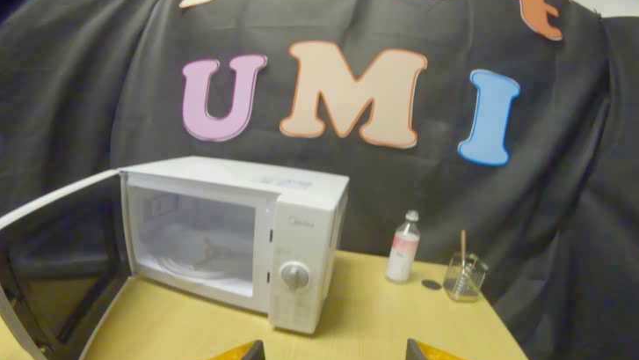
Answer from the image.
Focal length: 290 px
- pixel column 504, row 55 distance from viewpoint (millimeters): 625
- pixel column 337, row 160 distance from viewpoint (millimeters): 753
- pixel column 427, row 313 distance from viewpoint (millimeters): 509
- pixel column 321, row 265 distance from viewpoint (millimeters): 391
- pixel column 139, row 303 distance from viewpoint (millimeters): 419
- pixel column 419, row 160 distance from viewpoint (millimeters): 719
